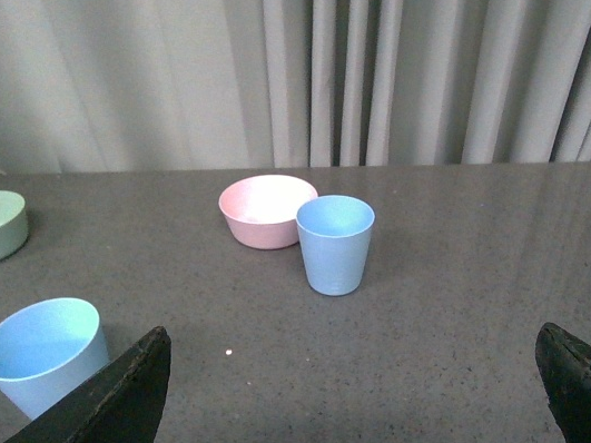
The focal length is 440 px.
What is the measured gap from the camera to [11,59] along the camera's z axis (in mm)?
654

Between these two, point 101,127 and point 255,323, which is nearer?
point 255,323

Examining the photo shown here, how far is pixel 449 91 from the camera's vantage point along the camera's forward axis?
0.663m

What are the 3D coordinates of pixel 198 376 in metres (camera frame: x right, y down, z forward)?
(-0.082, 0.132, 0.374)

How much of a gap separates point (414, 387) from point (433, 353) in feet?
0.142

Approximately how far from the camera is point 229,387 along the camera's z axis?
362mm

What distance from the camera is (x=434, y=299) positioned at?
0.443m

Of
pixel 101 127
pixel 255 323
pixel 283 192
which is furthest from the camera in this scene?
pixel 101 127

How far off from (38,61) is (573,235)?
2.491 feet

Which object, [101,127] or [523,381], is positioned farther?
[101,127]

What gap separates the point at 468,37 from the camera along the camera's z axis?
2.070ft

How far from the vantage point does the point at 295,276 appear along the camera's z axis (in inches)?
19.07

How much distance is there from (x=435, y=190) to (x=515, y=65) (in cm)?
21.5

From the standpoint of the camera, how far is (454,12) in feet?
1.951

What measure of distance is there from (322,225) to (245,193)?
0.154 m

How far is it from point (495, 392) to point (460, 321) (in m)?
0.082

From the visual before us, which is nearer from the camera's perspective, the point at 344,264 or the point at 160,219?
the point at 344,264

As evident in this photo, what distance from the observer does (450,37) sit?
2.010 ft

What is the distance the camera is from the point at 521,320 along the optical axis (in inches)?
16.27

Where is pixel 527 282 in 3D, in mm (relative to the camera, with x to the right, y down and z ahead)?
(249, 65, 461)

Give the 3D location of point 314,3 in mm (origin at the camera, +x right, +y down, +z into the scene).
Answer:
(25, -283, 583)

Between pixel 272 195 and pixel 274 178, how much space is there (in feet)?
0.074

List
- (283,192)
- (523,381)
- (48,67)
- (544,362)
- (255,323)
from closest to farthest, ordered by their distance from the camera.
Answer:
1. (544,362)
2. (523,381)
3. (255,323)
4. (283,192)
5. (48,67)
